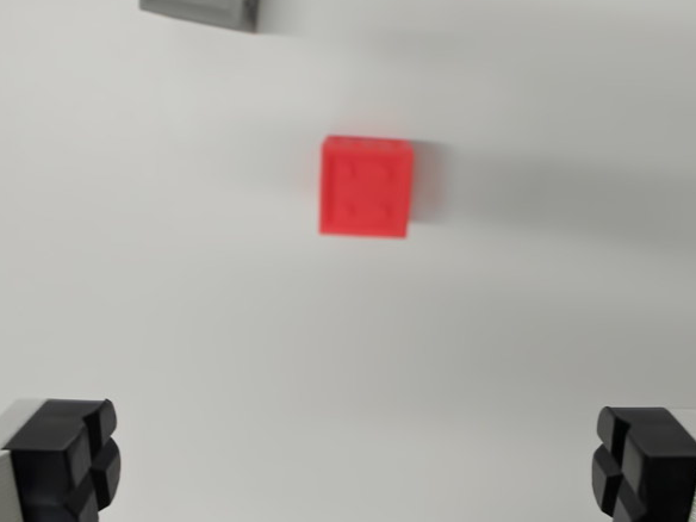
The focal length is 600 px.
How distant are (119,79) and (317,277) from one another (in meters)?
0.179

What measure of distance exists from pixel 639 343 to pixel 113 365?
1.244 feet

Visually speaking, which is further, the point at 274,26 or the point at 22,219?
the point at 22,219

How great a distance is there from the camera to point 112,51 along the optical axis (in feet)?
1.262

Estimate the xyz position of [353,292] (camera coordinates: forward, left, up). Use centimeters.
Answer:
(42.5, -0.4, -2.2)

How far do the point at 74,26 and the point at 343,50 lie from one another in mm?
167

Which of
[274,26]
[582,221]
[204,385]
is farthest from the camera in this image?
[204,385]

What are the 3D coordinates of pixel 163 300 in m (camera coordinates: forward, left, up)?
(0.431, 0.130, -0.028)

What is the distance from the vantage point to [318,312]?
430 millimetres

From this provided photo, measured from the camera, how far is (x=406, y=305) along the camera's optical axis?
1.398 feet

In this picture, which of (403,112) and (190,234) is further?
(190,234)

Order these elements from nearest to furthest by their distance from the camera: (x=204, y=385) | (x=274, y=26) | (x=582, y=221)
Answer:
(x=274, y=26) < (x=582, y=221) < (x=204, y=385)

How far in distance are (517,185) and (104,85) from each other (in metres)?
0.274

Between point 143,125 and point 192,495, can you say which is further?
point 192,495

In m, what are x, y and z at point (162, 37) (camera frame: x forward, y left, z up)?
(0.381, 0.115, 0.139)

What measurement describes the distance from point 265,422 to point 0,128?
0.269 meters

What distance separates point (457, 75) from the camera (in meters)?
0.380

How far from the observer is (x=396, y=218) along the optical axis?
35.9 centimetres

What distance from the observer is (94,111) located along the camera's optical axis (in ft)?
1.297

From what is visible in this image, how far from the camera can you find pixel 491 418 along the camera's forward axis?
17.70 inches

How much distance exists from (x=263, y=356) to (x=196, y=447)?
93mm

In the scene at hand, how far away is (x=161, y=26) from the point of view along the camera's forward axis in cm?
37.9

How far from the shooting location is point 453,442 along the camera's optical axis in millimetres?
456
